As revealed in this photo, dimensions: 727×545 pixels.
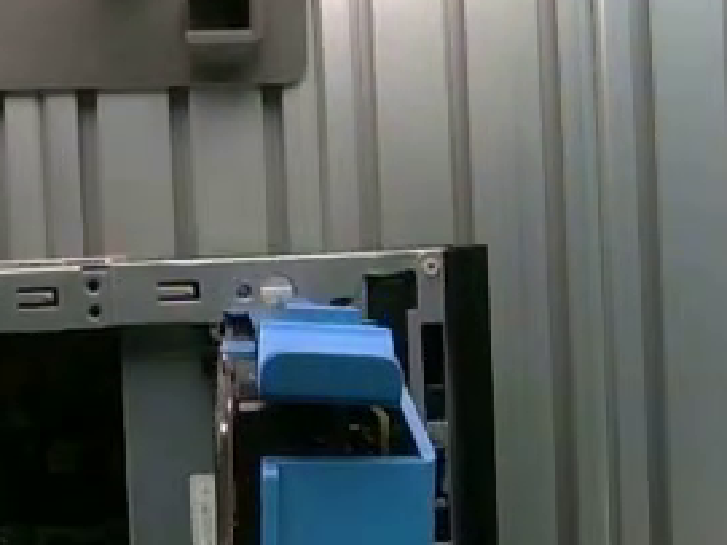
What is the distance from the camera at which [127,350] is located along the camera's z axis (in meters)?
0.29

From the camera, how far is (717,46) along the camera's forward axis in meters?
0.48

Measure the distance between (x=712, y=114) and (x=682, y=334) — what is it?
0.10 m

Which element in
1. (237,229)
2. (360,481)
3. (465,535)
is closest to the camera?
(360,481)

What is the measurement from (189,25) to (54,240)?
0.354ft

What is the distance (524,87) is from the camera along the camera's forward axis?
468 mm

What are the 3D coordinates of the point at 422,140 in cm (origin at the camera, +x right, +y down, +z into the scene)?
(2.4, -5.6, 46.3)

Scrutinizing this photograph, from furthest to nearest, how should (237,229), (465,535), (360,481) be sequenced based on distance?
(237,229) → (465,535) → (360,481)

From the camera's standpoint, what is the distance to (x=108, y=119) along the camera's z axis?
17.56 inches

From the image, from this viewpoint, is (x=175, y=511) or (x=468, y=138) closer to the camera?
(x=175, y=511)

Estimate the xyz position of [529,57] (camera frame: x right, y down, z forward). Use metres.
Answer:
(0.070, -0.092, 0.468)

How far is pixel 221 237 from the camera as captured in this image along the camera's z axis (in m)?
0.45

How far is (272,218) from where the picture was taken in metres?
0.46

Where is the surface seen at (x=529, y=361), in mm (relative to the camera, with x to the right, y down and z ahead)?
(70, 38, 469)

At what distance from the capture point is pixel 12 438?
422mm

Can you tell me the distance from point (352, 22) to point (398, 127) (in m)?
0.05

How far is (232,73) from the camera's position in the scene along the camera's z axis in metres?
0.45

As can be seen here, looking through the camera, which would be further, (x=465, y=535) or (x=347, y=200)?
(x=347, y=200)

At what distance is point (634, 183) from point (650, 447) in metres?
0.11

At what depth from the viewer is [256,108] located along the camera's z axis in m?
0.45

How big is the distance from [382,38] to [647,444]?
0.685 ft

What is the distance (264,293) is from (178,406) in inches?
1.67

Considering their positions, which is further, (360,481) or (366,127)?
(366,127)
